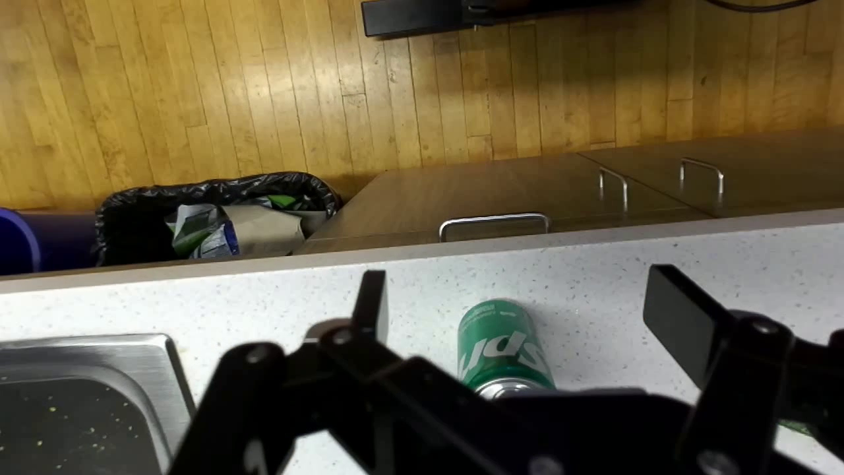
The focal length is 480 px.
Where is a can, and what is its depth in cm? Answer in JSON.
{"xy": [502, 367], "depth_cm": 26.5}
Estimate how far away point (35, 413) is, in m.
0.405
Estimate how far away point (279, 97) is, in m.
1.198
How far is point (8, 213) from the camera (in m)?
0.781
